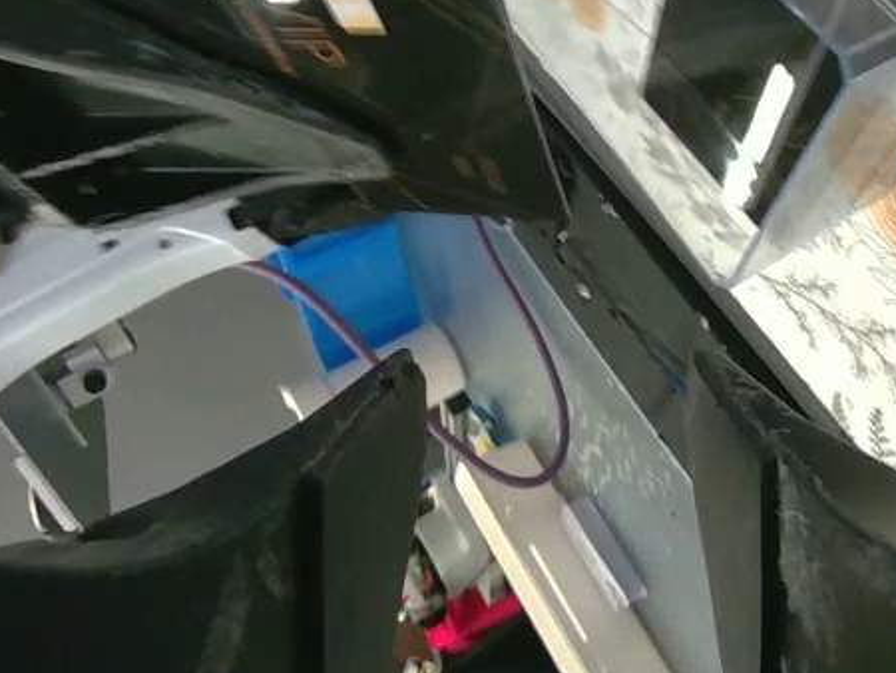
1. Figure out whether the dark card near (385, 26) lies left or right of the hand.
Left.
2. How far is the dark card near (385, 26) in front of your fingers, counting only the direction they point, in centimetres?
4.8 cm.
